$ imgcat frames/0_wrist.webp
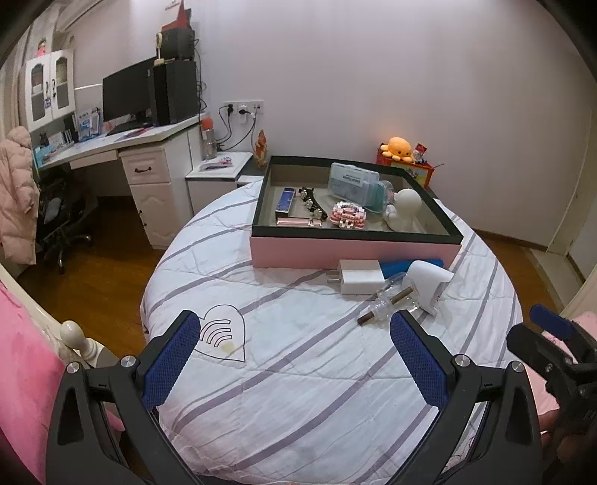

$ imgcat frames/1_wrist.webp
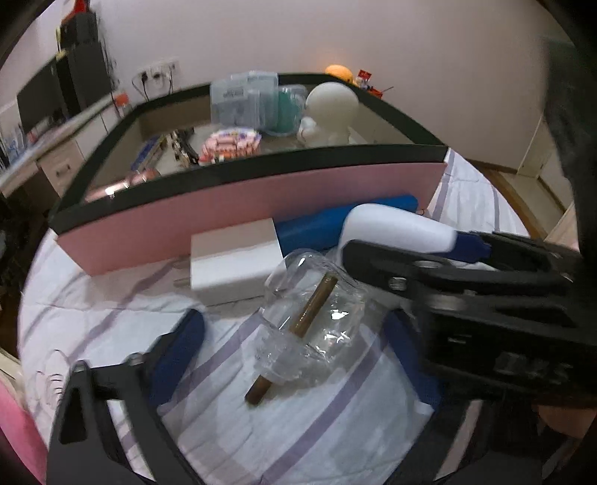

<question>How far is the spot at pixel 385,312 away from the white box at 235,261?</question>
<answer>0.085 m</answer>
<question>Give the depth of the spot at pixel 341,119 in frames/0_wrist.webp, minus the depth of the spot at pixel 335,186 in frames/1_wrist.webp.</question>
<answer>1.095 m</answer>
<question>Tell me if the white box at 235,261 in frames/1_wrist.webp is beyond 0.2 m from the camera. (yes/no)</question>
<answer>no</answer>
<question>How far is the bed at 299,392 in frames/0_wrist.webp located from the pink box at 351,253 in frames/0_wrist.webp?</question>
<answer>0.163 m</answer>
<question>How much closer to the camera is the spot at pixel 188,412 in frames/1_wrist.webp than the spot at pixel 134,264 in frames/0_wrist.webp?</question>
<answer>1.114 m</answer>
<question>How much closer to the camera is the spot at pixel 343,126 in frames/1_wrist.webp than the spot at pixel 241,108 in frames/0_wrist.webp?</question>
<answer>1.030 m</answer>
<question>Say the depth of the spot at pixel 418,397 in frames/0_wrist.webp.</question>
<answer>0.153 m</answer>
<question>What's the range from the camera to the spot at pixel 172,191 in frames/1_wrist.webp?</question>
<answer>0.103 m</answer>
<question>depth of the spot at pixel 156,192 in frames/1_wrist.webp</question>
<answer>0.100 m</answer>
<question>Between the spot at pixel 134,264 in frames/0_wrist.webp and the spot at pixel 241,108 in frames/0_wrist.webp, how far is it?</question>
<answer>1.181 m</answer>
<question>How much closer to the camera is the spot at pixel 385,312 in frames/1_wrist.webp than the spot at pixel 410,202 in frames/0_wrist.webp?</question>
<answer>0.190 m</answer>
